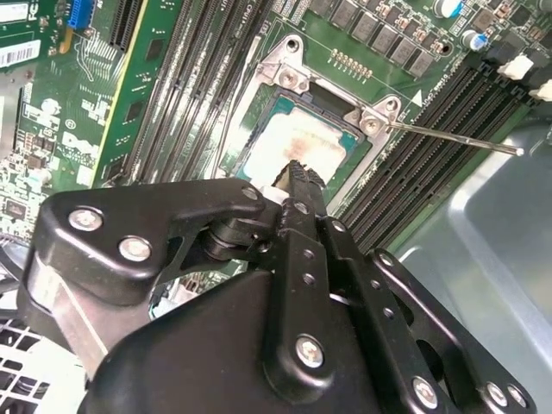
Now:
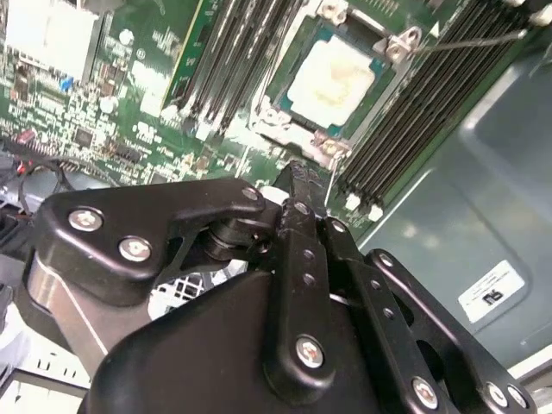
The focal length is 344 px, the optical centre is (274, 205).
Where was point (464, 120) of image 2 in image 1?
[454, 194]
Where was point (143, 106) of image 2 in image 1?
[80, 178]
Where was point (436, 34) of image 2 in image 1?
[420, 103]
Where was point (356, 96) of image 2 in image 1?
[325, 172]
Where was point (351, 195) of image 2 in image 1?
hidden
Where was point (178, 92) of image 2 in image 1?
[111, 172]
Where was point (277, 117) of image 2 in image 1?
hidden
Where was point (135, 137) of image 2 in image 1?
hidden
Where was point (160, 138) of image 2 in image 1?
hidden
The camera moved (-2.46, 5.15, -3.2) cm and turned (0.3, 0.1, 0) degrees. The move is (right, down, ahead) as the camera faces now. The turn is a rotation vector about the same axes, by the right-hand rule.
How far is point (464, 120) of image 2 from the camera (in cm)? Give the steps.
Match in image 1: (454, 194)
Lens distortion: small
Corrected for the turn = (454, 194) rotated by (-0.3, -0.1, 0) degrees = (453, 196)
Disparity in y = 196 − 120 = 76 px
Pixels from centre = 196 − 205 = -9 px
Depth = (focal length × move down − pixels from centre × move ahead) ÷ disparity = (344 × 5.15 − (-9) × (-3.2)) ÷ 76 = (1771.6 − 28.8) ÷ 76 = 1742.8 ÷ 76 = 22.9 cm
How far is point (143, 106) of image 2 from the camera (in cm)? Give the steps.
Match in image 1: (80, 178)
Lens distortion: small
Corrected for the turn = (80, 178) rotated by (-0.3, -0.1, 0) degrees = (79, 180)
Disparity in y = 180 − 106 = 74 px
Pixels from centre = 180 − 205 = -25 px
Depth = (focal length × move down − pixels from centre × move ahead) ÷ disparity = (344 × 5.15 − (-25) × (-3.2)) ÷ 74 = (1771.6 − 80) ÷ 74 = 1691.6 ÷ 74 = 22.9 cm
